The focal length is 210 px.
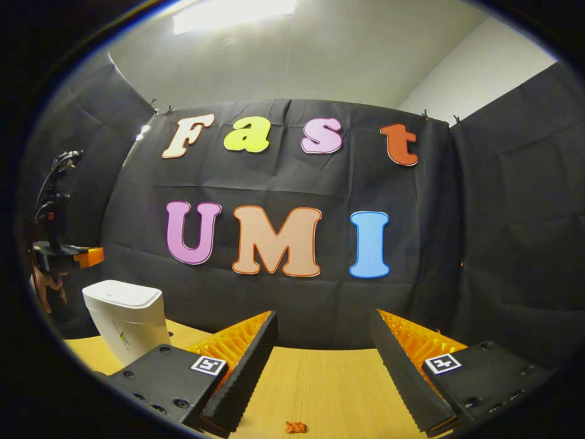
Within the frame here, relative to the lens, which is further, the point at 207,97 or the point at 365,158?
the point at 207,97

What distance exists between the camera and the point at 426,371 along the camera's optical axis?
0.174ft

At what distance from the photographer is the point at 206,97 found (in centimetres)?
205.1

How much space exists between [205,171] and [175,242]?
0.383m

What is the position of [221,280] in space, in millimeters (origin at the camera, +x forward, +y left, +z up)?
(777, 289, -264)

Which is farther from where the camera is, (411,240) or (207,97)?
(207,97)

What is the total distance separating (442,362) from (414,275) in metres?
0.791

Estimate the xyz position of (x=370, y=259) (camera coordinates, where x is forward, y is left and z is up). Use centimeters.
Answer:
(74.0, -29.1, -16.8)

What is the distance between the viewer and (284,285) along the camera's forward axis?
0.750m

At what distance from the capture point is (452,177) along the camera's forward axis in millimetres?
819

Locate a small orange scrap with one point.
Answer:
(296, 427)

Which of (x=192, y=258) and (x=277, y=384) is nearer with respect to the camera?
(x=277, y=384)

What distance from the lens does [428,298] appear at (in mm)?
680

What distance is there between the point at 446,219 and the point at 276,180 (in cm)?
77.2

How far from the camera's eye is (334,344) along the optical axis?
679mm

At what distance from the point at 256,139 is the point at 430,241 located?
0.928 meters

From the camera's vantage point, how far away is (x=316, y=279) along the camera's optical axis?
74.3cm

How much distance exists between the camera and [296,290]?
741mm
